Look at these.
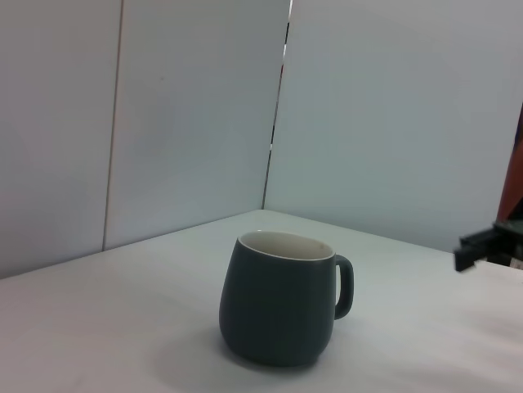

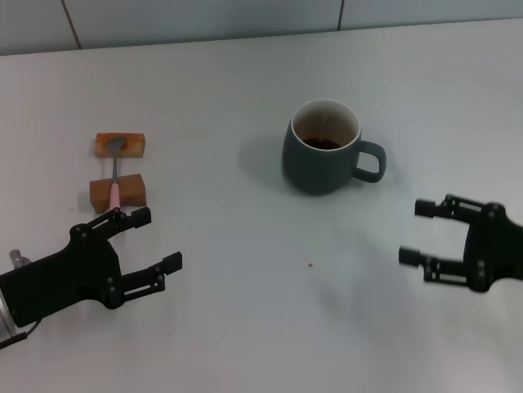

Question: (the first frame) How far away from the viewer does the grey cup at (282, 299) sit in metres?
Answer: 0.362 meters.

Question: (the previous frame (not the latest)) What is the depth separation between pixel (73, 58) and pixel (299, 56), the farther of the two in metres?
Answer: 0.405 meters.

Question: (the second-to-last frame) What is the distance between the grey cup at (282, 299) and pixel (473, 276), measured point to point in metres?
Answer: 0.430 meters.

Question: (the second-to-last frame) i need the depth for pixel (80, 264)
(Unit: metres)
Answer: 0.540 meters.

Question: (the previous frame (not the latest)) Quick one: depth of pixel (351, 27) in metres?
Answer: 0.841 meters.

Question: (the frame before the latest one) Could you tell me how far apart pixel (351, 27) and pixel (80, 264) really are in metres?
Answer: 0.584 meters.

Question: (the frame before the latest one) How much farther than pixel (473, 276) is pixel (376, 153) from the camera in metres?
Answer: 0.162 meters.

